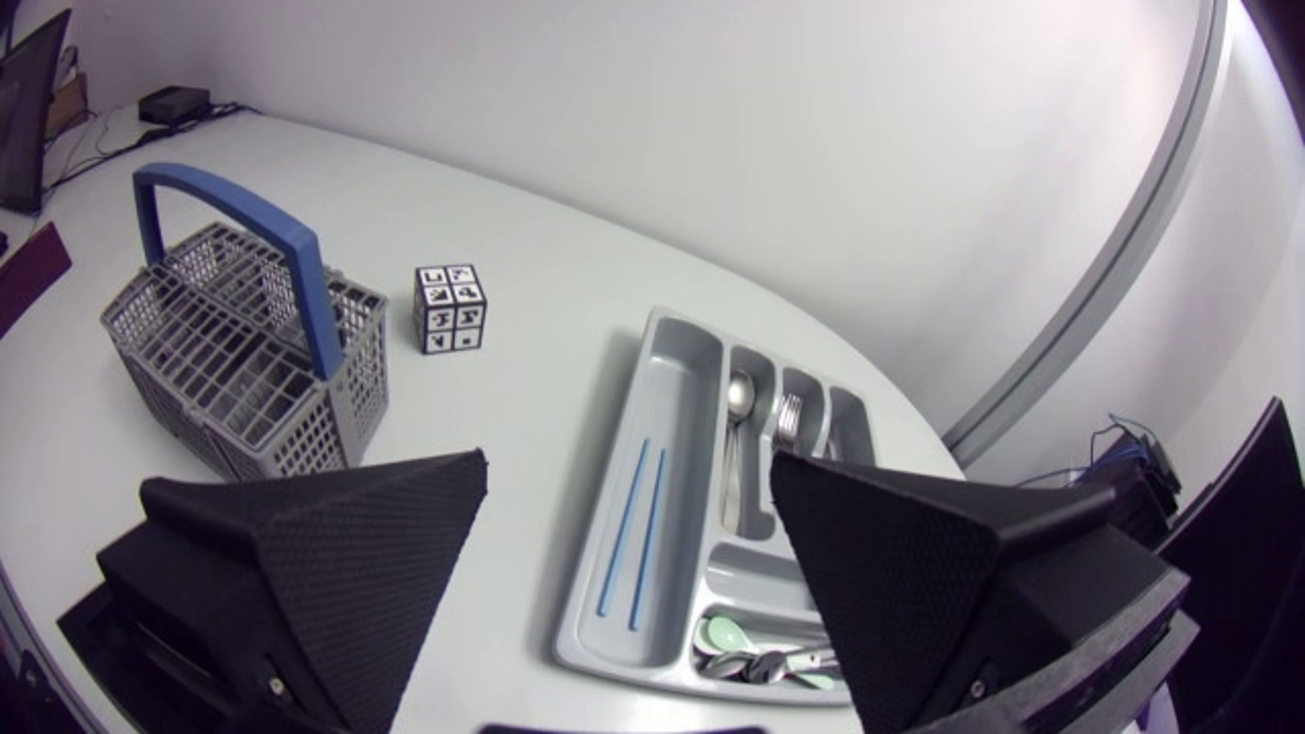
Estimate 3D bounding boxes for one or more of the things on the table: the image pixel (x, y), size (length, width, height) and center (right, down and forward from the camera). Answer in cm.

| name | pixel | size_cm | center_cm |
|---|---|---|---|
| black and white cube | [449, 302] | [6.5, 6.0, 6.0] | [-19.7, -5.1, 41.3] |

